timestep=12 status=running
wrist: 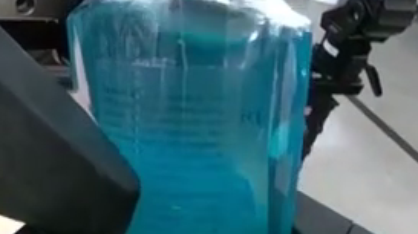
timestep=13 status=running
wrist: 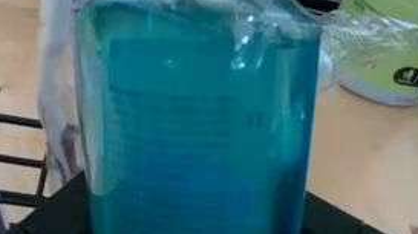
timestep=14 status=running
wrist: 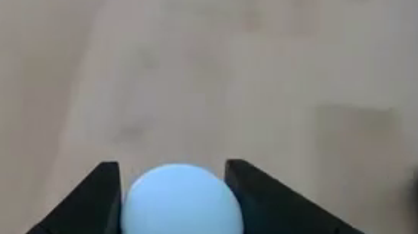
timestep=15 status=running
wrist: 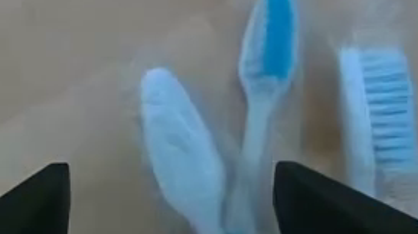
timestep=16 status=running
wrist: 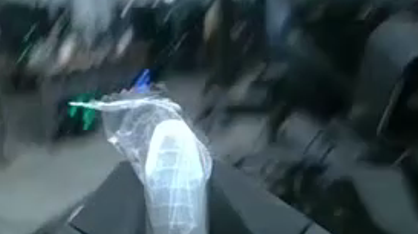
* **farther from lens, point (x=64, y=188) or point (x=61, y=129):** Point (x=61, y=129).
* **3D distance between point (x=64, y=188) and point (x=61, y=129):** 151 centimeters.
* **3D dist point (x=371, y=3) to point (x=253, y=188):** 20 centimeters.
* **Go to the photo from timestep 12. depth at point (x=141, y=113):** 7 centimeters.
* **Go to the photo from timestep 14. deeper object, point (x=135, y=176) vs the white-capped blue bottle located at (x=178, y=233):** Point (x=135, y=176).
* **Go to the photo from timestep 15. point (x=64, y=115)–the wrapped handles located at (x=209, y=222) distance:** 4 centimeters.
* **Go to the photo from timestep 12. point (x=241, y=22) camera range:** 6 centimeters.
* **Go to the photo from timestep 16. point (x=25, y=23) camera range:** 475 centimeters.
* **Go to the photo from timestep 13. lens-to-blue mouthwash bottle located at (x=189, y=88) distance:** 6 centimeters.
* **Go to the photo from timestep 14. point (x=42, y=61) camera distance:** 30 centimeters.
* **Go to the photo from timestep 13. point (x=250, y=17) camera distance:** 6 centimeters.
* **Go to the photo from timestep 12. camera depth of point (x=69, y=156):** 7 centimeters.
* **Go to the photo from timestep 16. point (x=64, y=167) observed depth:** 410 centimeters.
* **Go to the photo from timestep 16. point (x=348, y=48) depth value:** 26 centimeters.
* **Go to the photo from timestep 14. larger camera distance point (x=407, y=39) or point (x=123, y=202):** Point (x=407, y=39).
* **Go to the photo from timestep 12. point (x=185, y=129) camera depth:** 7 centimeters.
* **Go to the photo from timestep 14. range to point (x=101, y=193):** 9 centimeters.
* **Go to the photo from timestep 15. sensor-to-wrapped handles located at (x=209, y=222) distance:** 12 centimeters.
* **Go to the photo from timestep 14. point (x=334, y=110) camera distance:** 30 centimeters.
